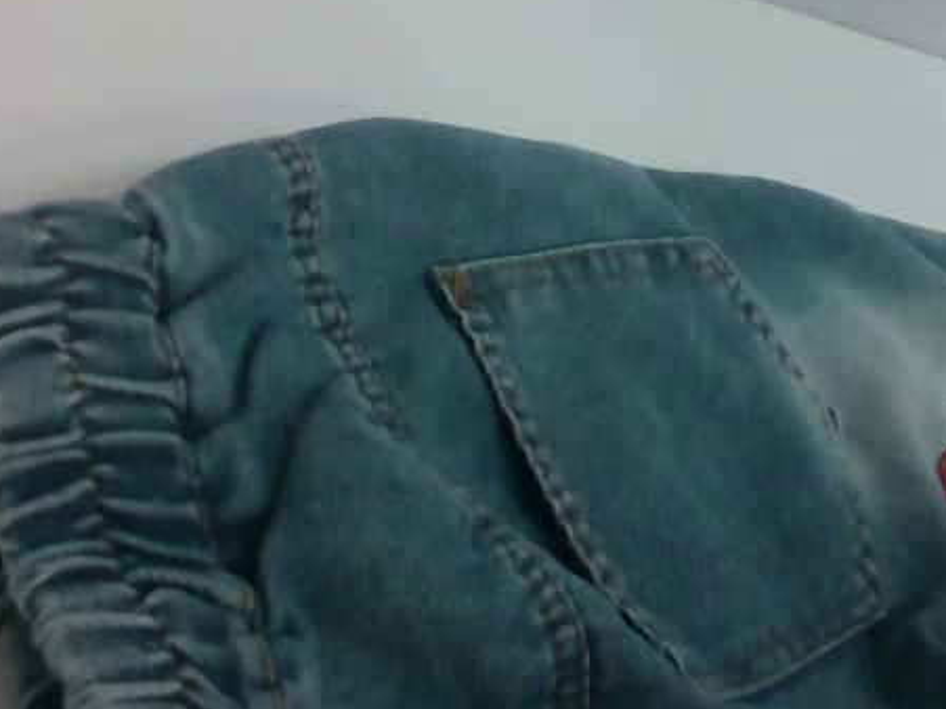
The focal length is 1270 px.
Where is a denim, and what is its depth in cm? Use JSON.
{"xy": [405, 470], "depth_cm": 25.0}
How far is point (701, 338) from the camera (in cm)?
35.3
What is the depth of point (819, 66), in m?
0.52
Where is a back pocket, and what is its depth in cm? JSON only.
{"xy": [676, 437], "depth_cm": 32.7}
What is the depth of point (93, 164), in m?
0.28
